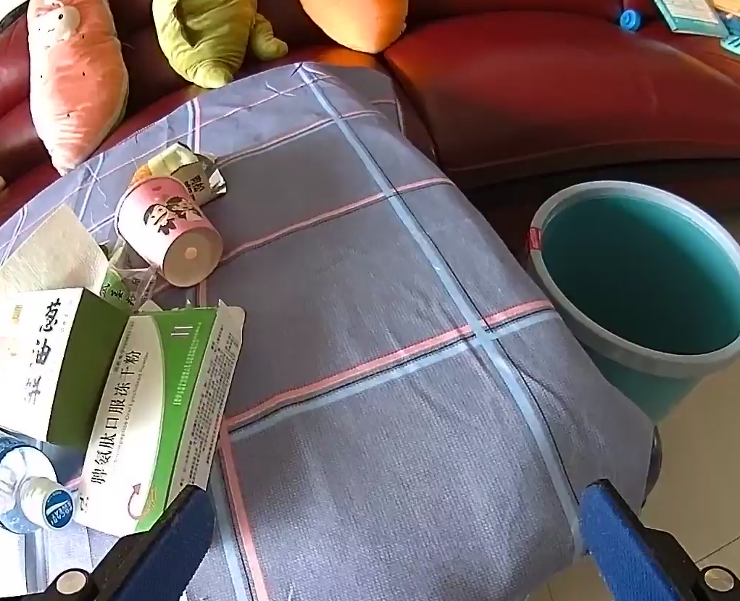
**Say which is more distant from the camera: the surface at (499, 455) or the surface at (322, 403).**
surface at (322, 403)

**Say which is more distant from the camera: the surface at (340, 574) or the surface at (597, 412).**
surface at (597, 412)

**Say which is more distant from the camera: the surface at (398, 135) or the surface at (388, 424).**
surface at (398, 135)

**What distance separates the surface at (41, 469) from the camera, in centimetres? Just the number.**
24.9

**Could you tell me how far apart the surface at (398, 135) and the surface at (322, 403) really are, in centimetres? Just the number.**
28.3

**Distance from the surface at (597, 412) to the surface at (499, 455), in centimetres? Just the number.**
6.3

